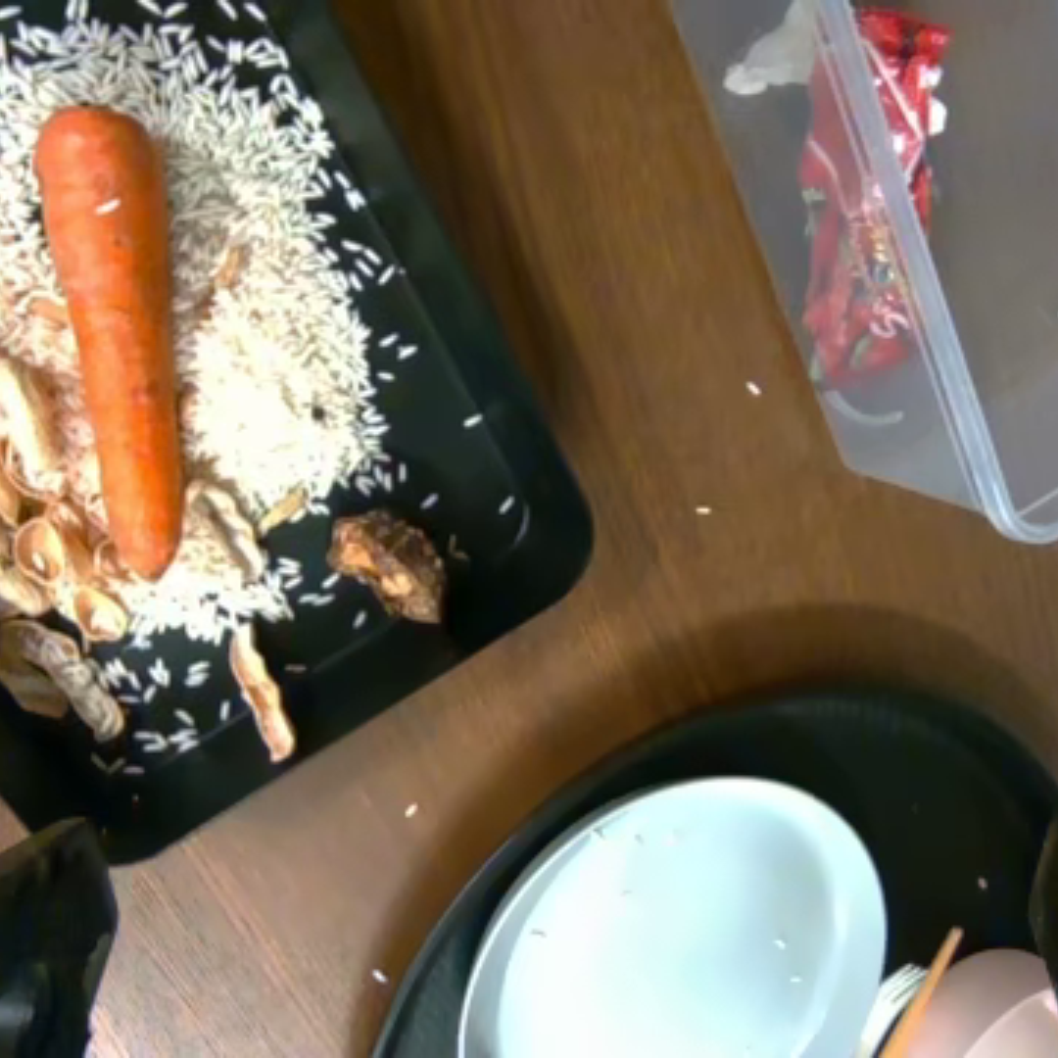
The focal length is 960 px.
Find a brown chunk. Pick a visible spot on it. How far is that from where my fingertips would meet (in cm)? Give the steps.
Where the fingertips would meet: at (572, 868), depth ≈ 9.5 cm
Brown chunk: at (386, 556), depth ≈ 30.6 cm
Ahead = object depth - fingertip depth = 30.6 - 9.5 = 21.1 cm
Right of the fingertips ≈ -6.2 cm
Down from the fingertips ≈ -2.5 cm
Straight-line distance = √(ahead² + right² + down²) = √(21.1² + (-6.2)² + (-2.5)²) = 22.1 cm
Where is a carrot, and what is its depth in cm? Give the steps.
Pixel: (98, 160)
Edges: (89, 107), (166, 568)
Size in pixels = √((166 - 89)² + (568 - 107)²) = 467 px
Physical size ≈ 12.8 cm
Distance from the camera = focal length · physical size / size in pixels = 960 · 12.8 / 467 = 26.3 cm
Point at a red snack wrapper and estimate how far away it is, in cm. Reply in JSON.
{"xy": [856, 318], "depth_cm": 30.8}
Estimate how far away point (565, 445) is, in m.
0.341
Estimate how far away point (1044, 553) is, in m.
0.430
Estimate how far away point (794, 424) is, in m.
0.371
